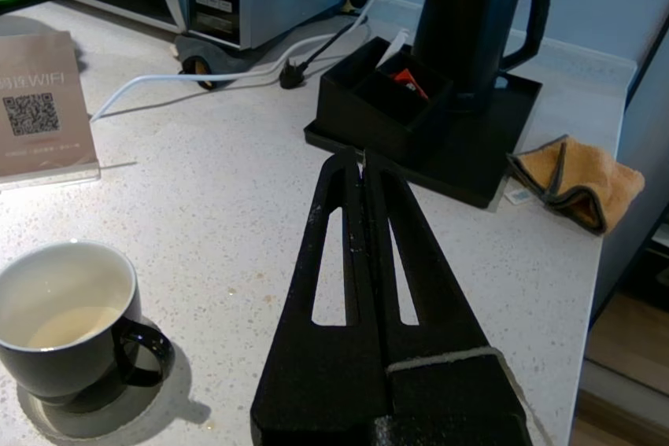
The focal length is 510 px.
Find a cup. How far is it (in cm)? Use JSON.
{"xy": [82, 353], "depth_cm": 29.4}
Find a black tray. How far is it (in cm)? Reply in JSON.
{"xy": [460, 170], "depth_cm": 62.0}
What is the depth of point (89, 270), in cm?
34.3
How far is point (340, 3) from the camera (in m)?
0.98
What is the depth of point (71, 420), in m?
0.34
